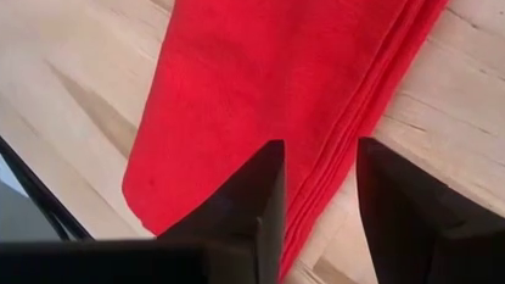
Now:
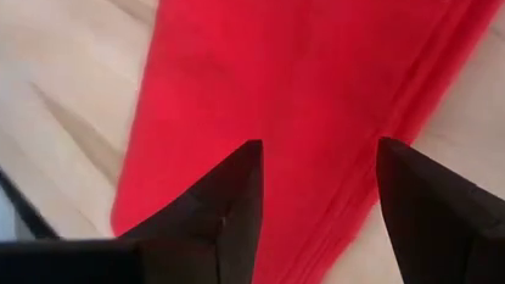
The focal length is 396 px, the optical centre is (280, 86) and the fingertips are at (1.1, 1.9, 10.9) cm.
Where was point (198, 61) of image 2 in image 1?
[210, 43]
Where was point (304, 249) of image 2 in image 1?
[297, 200]
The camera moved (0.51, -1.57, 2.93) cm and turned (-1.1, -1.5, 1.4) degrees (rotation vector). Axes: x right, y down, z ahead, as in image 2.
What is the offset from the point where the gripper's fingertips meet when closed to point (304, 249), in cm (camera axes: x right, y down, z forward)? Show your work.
Same point in image 1: (297, 200)
Lens distortion: small
With the camera's turn undone = (297, 200) rotated by (1.1, 1.5, -1.4) degrees = (310, 191)
Parallax in y = 191 − 249 = -58 px
Pixels from centre = 191 − 86 = 105 px
Depth = (focal length × move down − pixels from centre × move ahead) ÷ parallax = (396 × (-1.57) − 105 × 2.93) ÷ (-58) = (-621.72 − 307.65) ÷ (-58) = -929.37 ÷ (-58) = 16.0 cm
Right of the camera = (x − centre x) × depth ÷ focal length = (304 − 280) × 16.0 ÷ 396 = 1.0 cm
Down from the camera = (y − centre y) × depth ÷ focal length = (249 − 86) × 16.0 ÷ 396 = 6.6 cm
From the fingertips = (right, down, depth) − fingertips = (1.0, 6.6, 16.0) − (1.1, 1.9, 10.9) = (-0.1, 4.7, 5.1) cm
Would closing now pinch that exact spot? no
